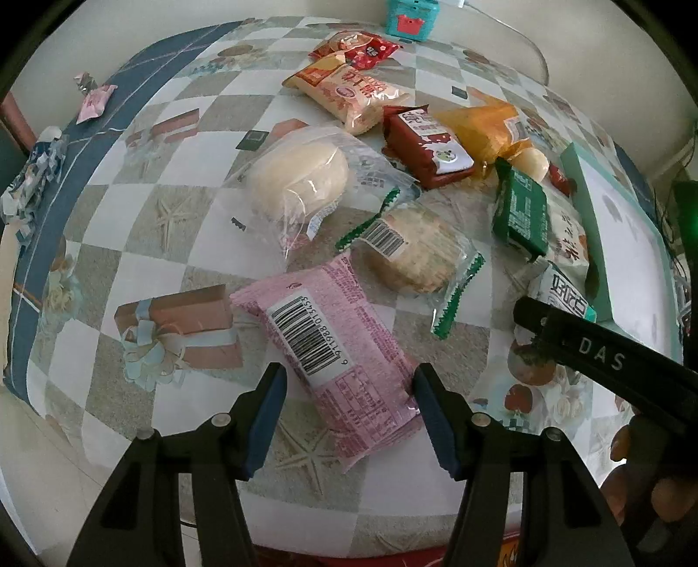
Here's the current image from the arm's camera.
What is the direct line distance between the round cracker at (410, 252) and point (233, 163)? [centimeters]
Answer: approximately 14.5 cm
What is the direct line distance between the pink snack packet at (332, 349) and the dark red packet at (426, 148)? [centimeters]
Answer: approximately 14.6 cm
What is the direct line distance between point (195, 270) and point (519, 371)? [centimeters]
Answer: approximately 22.3 cm
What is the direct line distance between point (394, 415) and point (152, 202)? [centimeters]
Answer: approximately 21.6 cm
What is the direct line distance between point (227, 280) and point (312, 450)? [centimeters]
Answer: approximately 10.8 cm
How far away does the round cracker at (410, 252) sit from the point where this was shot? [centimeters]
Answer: approximately 14.0 cm
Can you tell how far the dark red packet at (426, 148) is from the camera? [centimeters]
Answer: approximately 15.7 cm
